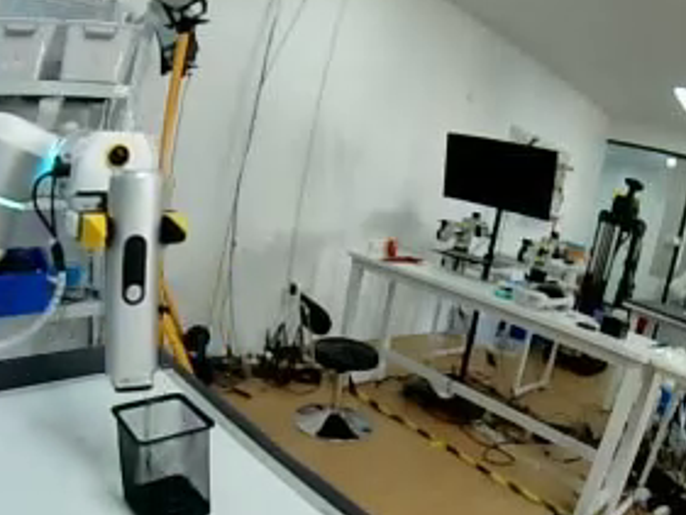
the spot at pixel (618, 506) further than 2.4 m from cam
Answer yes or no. no
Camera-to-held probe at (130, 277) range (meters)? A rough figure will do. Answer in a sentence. Judging by eye, the held probe at (130, 277) is 0.4 m from the camera.
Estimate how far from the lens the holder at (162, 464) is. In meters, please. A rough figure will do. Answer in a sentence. The holder at (162, 464) sits 0.4 m from the camera.
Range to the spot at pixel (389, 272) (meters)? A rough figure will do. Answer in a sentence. The distance between the lens and the spot at pixel (389, 272) is 2.5 m.
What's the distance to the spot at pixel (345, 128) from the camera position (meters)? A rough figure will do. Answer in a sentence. From where the picture was taken, the spot at pixel (345, 128) is about 3.1 m away.
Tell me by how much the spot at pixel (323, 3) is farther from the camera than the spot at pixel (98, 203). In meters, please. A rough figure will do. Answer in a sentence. Behind the spot at pixel (98, 203), at a greater camera distance, sits the spot at pixel (323, 3), by 2.3 m.
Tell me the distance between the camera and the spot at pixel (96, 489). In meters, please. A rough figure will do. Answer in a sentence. From the lens, the spot at pixel (96, 489) is about 0.4 m away.
